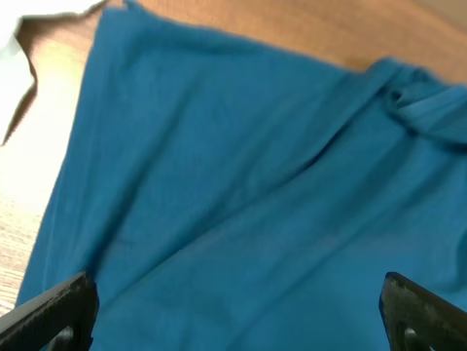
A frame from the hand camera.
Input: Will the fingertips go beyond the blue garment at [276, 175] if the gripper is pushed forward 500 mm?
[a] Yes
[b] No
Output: [a] Yes
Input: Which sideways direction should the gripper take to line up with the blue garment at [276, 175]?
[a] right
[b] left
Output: [a] right
